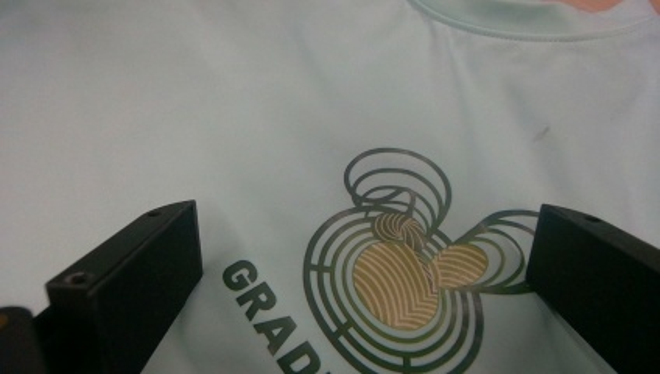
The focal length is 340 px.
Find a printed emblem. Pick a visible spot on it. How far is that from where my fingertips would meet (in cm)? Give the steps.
Where the fingertips would meet: at (356, 206), depth ≈ 11.2 cm
Printed emblem: at (397, 279), depth ≈ 9.3 cm
Forward = object depth - fingertip depth = 9.3 - 11.2 = -1.9 cm
Right of the fingertips ≈ 1.0 cm
Down from the fingertips ≈ 1.9 cm
Total distance = sqrt(forward^2 + right^2 + down^2) = sqrt((-1.9)^2 + 1.0^2 + 1.9^2) = 2.9 cm
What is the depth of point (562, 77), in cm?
13.0
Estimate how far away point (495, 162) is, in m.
0.111
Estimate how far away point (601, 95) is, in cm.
12.6
